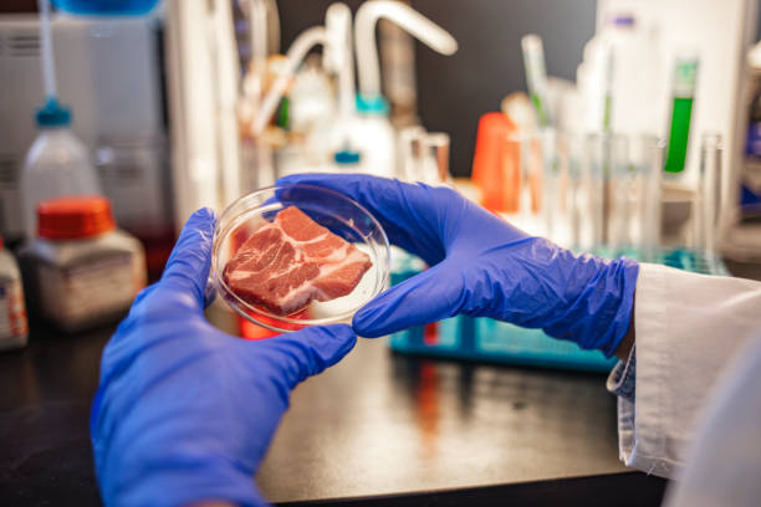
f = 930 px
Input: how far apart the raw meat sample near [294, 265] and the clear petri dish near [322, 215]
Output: Best guess: 3.9 centimetres.
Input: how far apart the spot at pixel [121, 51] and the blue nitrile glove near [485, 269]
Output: Best guess: 39.8 centimetres.
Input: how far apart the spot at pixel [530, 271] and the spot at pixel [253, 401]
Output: Best guess: 17.6 centimetres.
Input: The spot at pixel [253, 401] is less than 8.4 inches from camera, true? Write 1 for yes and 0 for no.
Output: 0
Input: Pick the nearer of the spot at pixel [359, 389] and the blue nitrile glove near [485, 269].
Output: The blue nitrile glove near [485, 269] is closer to the camera.
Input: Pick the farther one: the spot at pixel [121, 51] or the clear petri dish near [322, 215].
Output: I think the spot at pixel [121, 51].
